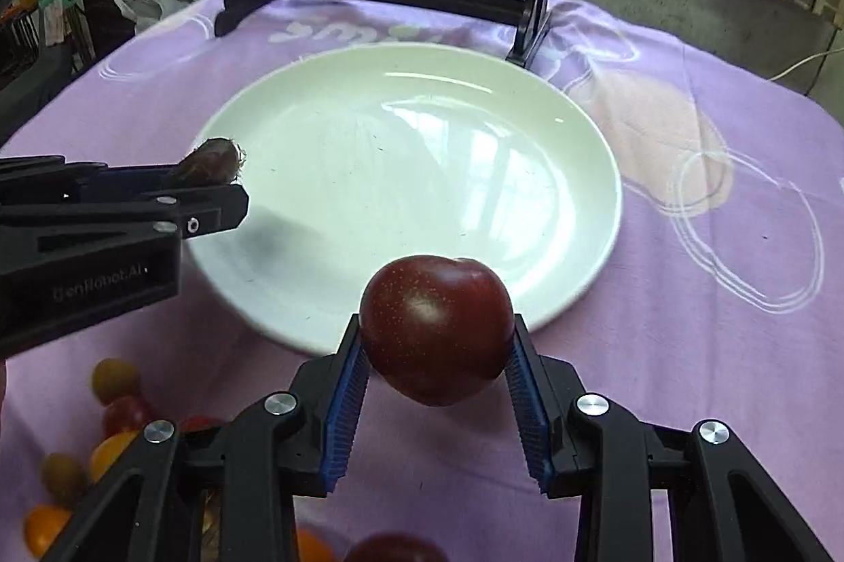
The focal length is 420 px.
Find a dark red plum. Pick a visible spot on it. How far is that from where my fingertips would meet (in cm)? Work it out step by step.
Where the fingertips would meet: pixel (441, 335), depth ≈ 12.9 cm
Dark red plum: pixel (436, 330), depth ≈ 9.3 cm
Forward = object depth − fingertip depth = 9.3 − 12.9 = -3.6 cm
Right of the fingertips ≈ -0.2 cm
Down from the fingertips ≈ -1.2 cm
Distance = √(forward² + right² + down²) = √((-3.6)² + (-0.2)² + (-1.2)²) = 3.8 cm
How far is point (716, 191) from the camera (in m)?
0.26
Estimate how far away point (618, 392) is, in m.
0.18
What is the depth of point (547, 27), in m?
0.40
